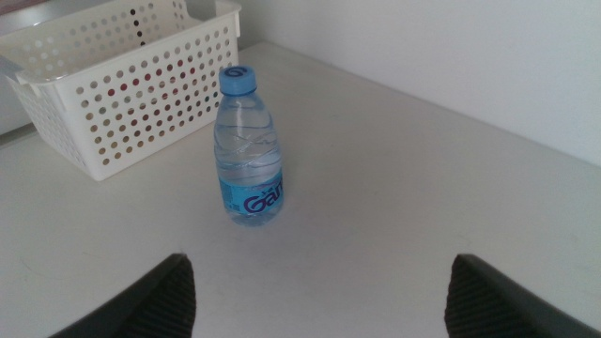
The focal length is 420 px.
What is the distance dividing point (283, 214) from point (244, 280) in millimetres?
94

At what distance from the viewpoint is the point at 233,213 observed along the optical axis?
43.5 centimetres

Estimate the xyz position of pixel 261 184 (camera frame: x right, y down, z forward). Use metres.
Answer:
(-0.032, 0.013, 0.408)

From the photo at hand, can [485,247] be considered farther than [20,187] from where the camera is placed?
No

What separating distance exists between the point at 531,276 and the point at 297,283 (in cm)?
21.1

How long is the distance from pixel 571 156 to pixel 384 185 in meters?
0.242

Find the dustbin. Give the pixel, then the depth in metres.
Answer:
(123, 84), 0.475 metres

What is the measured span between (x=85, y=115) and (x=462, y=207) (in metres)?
0.417

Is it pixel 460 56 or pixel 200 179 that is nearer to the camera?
pixel 200 179

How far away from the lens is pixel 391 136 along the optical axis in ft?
1.901

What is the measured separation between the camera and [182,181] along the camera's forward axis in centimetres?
51.6

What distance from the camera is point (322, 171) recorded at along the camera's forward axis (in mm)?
522

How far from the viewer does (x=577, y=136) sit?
50.8 cm

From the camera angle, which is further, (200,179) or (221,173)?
(200,179)

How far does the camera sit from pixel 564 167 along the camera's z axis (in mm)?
511

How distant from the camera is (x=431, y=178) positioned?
504 mm

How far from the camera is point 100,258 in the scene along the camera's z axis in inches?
16.52

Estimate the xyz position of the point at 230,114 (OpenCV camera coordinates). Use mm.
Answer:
(-56, -50, 371)
